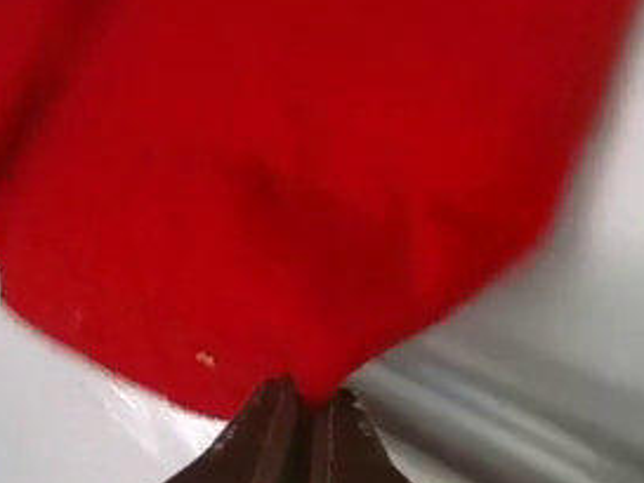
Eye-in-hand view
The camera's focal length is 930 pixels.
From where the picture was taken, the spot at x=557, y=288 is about 0.169 m away.
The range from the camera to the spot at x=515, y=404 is 0.185 m.
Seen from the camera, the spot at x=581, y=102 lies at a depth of 0.146 m.
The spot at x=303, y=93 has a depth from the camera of 0.178 m.
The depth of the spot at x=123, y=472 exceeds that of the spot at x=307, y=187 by 0.128 m.
